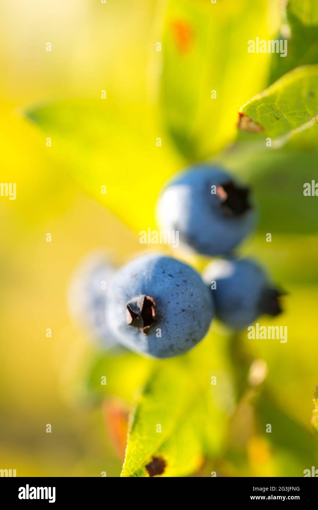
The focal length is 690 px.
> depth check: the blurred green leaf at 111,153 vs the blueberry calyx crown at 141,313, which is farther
The blurred green leaf
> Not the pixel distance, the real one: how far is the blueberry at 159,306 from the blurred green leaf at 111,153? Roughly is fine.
3 cm
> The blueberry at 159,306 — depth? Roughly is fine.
7 cm
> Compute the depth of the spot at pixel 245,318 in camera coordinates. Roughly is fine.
7 cm
